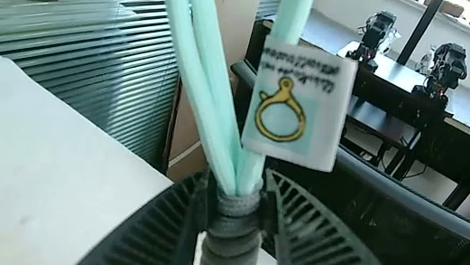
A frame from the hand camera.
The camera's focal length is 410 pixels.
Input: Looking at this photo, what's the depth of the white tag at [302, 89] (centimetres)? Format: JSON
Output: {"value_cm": 10.8}
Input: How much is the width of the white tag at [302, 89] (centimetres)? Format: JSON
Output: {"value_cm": 2.6}
